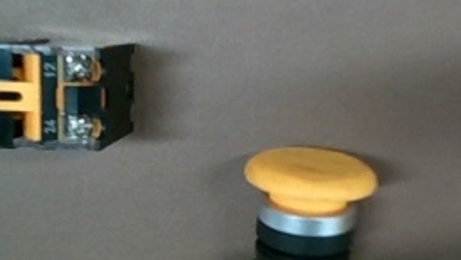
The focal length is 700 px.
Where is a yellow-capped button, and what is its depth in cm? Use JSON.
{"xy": [314, 183], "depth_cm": 19.2}
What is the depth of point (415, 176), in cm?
22.2
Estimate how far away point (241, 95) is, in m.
0.221
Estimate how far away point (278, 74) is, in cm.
22.0
